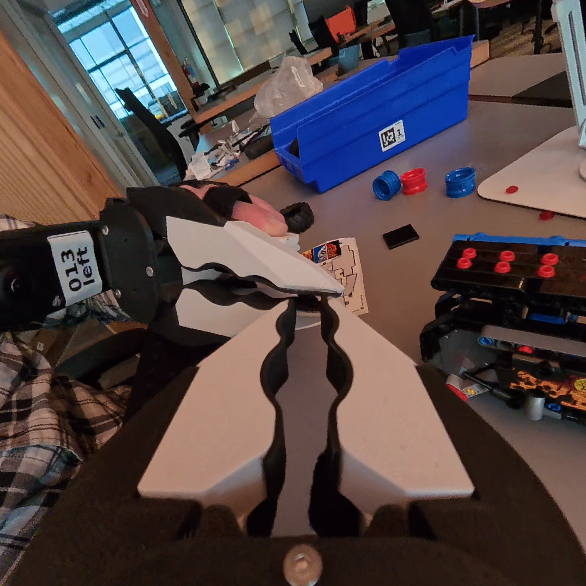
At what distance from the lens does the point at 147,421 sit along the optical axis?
0.075m

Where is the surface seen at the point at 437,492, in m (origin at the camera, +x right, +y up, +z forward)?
(0.027, -0.038, 0.058)

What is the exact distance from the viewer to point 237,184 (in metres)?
0.823

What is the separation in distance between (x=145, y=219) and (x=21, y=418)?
196 millimetres

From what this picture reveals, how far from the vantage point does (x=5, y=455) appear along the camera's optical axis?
22.7 centimetres

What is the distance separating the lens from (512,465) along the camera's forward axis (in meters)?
0.062

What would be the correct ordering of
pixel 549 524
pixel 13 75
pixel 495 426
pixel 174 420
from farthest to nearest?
1. pixel 13 75
2. pixel 495 426
3. pixel 174 420
4. pixel 549 524

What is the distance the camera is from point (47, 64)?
4.322 meters

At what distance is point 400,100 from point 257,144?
38.5 cm

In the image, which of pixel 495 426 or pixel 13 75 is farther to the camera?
pixel 13 75

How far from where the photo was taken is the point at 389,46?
17.098 ft

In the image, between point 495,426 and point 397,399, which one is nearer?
point 397,399

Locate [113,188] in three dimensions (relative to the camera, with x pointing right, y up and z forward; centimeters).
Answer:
(-40.2, 22.6, 81.1)

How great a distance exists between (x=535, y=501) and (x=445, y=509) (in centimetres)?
1.7

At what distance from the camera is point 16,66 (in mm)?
674

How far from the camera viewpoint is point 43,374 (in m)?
0.322

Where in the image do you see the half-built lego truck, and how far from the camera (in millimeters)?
[569,323], 152 millimeters

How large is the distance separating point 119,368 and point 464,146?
29.17 inches
